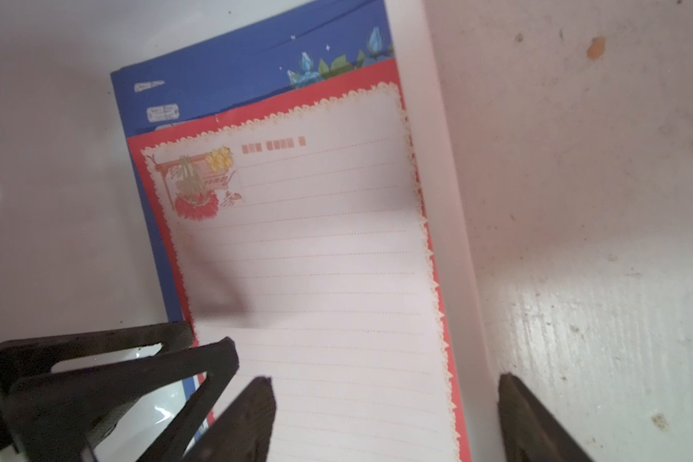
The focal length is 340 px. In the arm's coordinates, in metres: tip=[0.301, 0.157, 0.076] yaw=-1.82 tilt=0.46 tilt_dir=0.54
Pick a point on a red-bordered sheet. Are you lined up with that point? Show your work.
Red-bordered sheet: pixel (281, 185)
Spot straight below the gripper: (436, 300)
Error right in the image ≈ -0.080 m
Error up in the image ≈ 0.047 m
Image right, in the arm's axes = (cos(yaw), sin(yaw)) = (cos(-1.82), sin(-1.82)) = (-0.247, -0.969)
Image up, in the arm's axes = (-sin(yaw), cos(yaw)) = (0.969, -0.247)
Move = error right * image right + error up * image up = -0.080 * (-0.247, -0.969) + 0.047 * (0.969, -0.247) = (0.065, 0.066) m
New position = tip + move = (0.301, 0.157) + (0.065, 0.066) = (0.366, 0.223) m
Length of the move = sqrt(0.065^2 + 0.066^2) = 0.093 m
Lined up (within 0.02 m)? 0.093 >= 0.02, so no
